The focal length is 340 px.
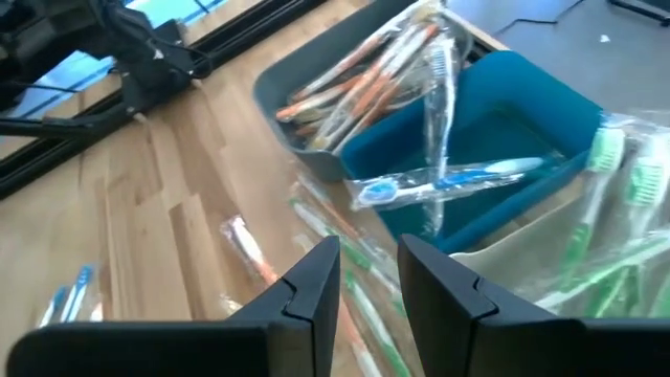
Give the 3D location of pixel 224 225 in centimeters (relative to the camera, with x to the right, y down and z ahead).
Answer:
(-13.2, 4.2, 38.0)

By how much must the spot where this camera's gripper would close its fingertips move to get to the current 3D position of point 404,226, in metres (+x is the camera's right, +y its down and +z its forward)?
(0.047, 0.017, 0.200)

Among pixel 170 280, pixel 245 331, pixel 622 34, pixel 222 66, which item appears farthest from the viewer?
pixel 622 34

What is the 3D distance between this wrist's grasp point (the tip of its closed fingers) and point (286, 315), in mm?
55

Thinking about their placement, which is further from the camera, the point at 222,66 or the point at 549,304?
the point at 222,66

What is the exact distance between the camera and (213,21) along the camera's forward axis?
0.622 metres

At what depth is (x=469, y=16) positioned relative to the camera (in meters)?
1.676

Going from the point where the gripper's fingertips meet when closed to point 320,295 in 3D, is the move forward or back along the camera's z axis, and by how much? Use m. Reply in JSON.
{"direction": "back", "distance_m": 0.043}

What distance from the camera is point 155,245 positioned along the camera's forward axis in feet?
1.300

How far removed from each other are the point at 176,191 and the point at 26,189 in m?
0.308

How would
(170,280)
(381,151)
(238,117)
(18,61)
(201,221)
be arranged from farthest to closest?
(18,61) > (238,117) > (201,221) > (170,280) > (381,151)

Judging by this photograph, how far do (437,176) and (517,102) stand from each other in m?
0.130

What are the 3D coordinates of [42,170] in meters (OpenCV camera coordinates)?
(-0.479, -0.028, 0.535)

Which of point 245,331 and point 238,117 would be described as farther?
point 238,117

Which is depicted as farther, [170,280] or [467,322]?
[170,280]

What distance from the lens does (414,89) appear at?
343mm

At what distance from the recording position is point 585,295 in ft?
0.672

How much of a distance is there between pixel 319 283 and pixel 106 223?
0.481 m

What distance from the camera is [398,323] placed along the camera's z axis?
10.65 inches

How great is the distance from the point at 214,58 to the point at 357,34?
0.272 m

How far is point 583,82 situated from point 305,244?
1452 millimetres

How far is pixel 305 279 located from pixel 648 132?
0.802 feet

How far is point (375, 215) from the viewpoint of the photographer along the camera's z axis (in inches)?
12.97

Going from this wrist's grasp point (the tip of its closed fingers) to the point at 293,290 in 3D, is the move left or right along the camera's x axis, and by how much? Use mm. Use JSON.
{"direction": "left", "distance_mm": 20}

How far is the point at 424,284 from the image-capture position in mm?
80

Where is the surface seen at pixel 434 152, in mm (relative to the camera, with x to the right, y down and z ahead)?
(81, -31, 294)

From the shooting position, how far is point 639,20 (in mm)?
1368
